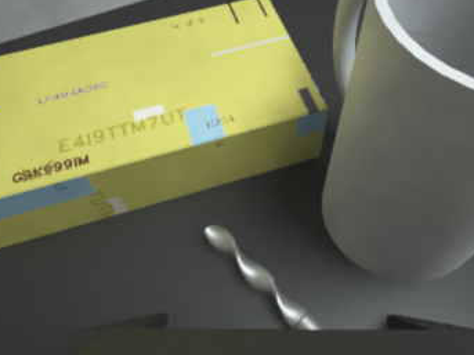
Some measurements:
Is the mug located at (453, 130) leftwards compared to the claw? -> No
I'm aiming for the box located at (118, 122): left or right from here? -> Left
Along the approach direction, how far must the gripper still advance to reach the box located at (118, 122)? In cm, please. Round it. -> 2 cm
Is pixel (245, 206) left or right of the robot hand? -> Left
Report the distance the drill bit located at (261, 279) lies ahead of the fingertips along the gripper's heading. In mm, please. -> 6 mm
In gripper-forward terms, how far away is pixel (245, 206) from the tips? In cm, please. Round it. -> 3 cm
